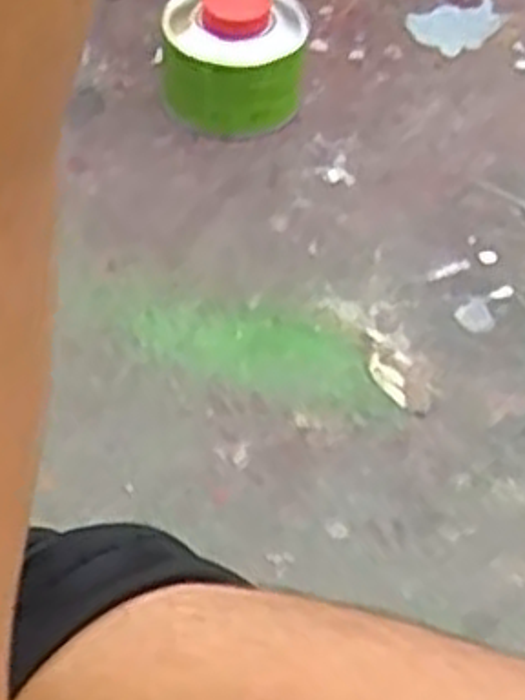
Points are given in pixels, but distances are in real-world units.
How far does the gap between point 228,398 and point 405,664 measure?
1.259 ft

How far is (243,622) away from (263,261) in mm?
449

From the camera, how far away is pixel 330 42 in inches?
36.61

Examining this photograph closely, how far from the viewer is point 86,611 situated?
0.353m

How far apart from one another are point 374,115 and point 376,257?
0.159 meters

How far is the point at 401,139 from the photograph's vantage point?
87.9cm

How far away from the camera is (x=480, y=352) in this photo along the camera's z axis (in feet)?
2.368

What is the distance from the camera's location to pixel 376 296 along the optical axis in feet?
2.453

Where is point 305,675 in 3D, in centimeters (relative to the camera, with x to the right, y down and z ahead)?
(1.1, 8.5, 31.0)

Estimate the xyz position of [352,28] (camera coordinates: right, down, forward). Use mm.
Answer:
(67, -242, 938)

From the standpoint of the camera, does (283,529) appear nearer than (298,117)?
Yes

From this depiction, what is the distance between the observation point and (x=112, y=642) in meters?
0.333

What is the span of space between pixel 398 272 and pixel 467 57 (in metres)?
0.240

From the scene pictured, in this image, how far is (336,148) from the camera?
32.55 inches

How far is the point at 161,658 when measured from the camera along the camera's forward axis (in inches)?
12.74

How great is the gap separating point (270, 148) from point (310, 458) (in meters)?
0.264

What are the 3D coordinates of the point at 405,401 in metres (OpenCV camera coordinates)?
(0.081, 0.030, 0.692)

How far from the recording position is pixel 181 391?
0.683 meters

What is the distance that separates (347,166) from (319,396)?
0.720 feet
